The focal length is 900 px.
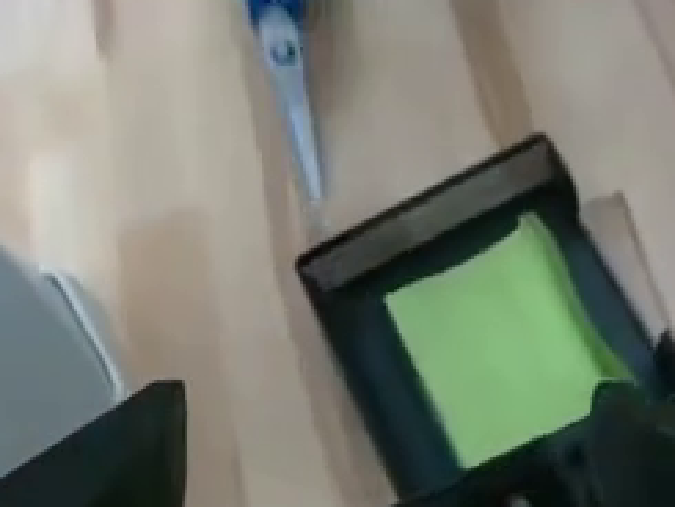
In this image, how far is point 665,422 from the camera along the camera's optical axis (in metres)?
0.093

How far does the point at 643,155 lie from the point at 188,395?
0.210 metres

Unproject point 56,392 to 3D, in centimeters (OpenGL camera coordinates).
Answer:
(-10.3, -5.1, -32.1)

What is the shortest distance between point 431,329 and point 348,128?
0.103m

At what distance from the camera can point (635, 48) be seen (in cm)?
37.4

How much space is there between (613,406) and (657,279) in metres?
0.257

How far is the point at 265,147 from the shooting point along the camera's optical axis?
0.405 m

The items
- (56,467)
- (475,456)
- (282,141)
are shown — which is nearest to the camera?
(56,467)

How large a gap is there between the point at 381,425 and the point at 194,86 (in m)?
0.191

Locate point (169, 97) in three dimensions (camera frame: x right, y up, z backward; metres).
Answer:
(-0.081, 0.075, -0.429)

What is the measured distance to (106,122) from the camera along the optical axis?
0.433 m

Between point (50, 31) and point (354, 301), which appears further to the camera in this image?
point (50, 31)

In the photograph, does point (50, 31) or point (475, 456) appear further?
point (50, 31)

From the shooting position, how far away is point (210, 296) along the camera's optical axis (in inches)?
15.28

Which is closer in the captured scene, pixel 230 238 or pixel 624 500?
pixel 624 500

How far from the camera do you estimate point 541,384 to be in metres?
0.332

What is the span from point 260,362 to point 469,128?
0.133 metres

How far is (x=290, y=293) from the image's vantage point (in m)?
0.379

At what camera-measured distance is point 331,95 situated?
1.329 feet

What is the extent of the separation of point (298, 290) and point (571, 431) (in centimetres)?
12.6

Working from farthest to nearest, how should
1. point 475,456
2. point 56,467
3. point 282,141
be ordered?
point 282,141
point 475,456
point 56,467

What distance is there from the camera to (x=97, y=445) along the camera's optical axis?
84 millimetres

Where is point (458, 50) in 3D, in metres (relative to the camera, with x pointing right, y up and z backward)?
(0.053, 0.089, -0.395)
